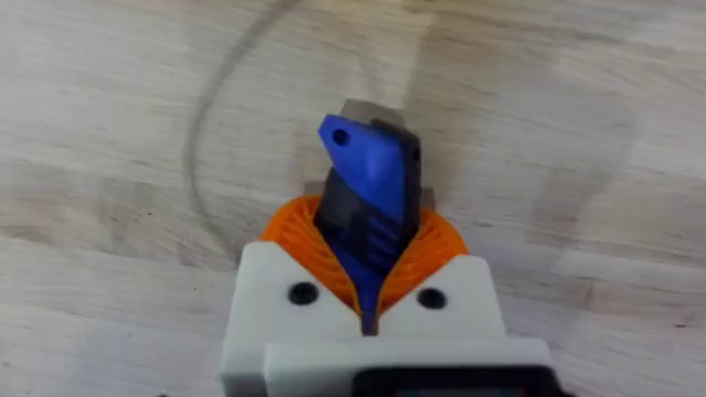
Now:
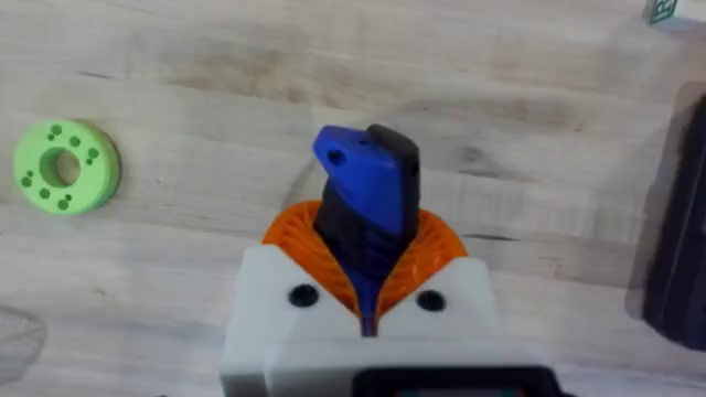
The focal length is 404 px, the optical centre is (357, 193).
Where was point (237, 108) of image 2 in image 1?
[99, 272]
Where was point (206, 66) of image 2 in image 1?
[36, 206]
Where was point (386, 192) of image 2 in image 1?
moved
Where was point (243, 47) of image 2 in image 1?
[91, 177]
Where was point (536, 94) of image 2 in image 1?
[616, 267]
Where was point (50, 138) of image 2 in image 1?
out of view
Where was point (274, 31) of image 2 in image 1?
[140, 150]
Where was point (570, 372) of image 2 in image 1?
out of view
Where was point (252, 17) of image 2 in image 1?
[97, 125]
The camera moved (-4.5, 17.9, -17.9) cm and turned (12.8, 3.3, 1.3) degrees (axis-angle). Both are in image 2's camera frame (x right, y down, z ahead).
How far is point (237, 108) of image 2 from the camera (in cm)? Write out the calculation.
Match in image 1: (99, 272)
Lens distortion: small
With the camera's turn undone = (99, 272) rotated by (-12.8, -3.3, -1.3) degrees = (46, 385)
Disparity in y = 385 - 108 = 277 px
Pixels from centre = 385 - 193 = 192 px
Depth = (focal length · move down - pixels from centre · move ahead) / disparity = (404 · 17.9 - 192 · (-17.9)) / 277 = (7231.6 - (-3436.8)) / 277 = 10668.4 / 277 = 38.5 cm
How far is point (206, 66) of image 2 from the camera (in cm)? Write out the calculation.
Match in image 1: (36, 206)
Lens distortion: small
With the camera's turn undone = (36, 206) rotated by (-12.8, -3.3, -1.3) degrees = (-15, 310)
Disparity in y = 310 - 66 = 244 px
Pixels from centre = 310 - 193 = 117 px
Depth = (focal length · move down - pixels from centre · move ahead) / disparity = (404 · 17.9 - 117 · (-17.9)) / 244 = (7231.6 - (-2094.3)) / 244 = 9325.9 / 244 = 38.2 cm
